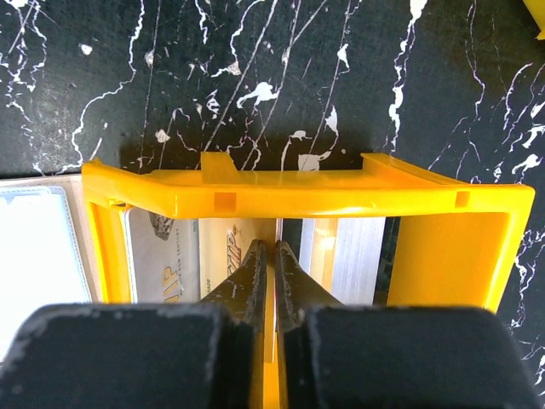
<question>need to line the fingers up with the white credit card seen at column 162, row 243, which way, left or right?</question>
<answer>left</answer>
